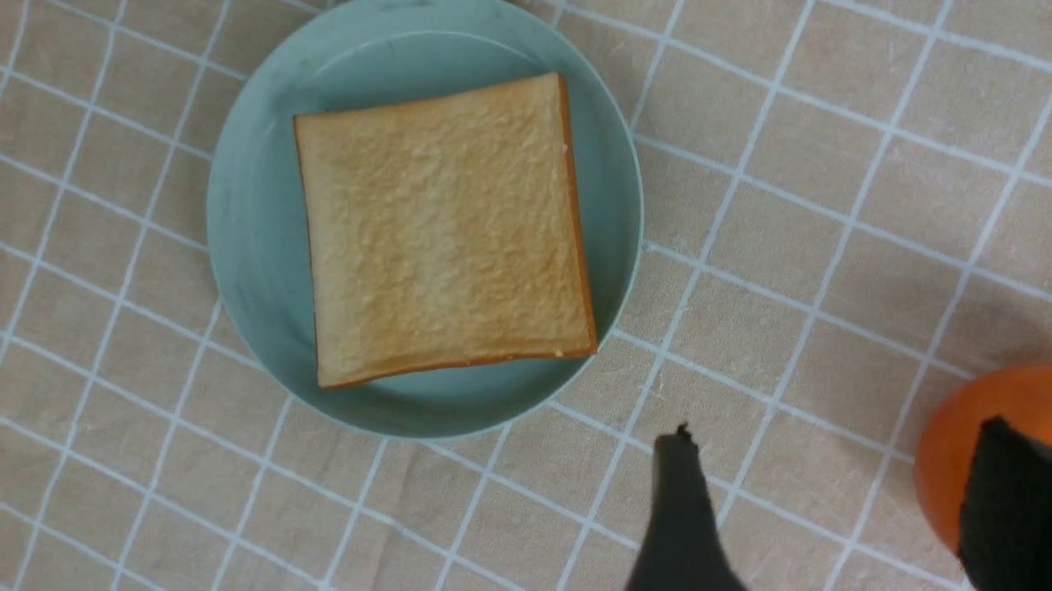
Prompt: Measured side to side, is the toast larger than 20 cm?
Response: No

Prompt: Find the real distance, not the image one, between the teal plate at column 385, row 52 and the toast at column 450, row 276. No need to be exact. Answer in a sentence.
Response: The segment joining the teal plate at column 385, row 52 and the toast at column 450, row 276 has a length of 12 cm.

